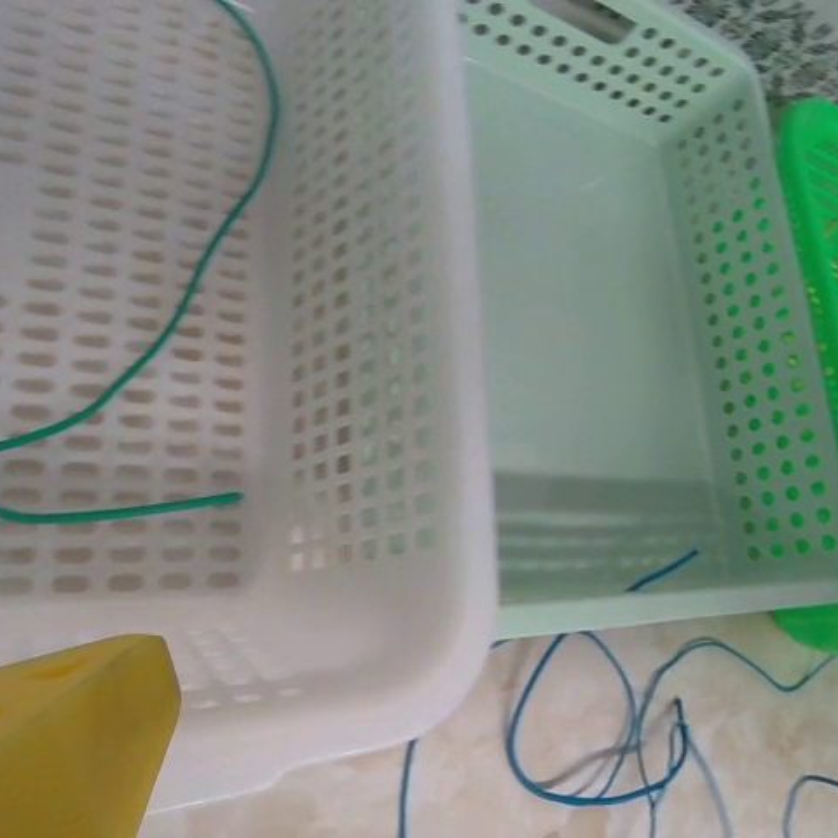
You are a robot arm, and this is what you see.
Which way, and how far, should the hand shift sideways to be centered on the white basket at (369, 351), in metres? Left: 0.052 metres.
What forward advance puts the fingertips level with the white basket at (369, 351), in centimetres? ~15.7 centimetres.
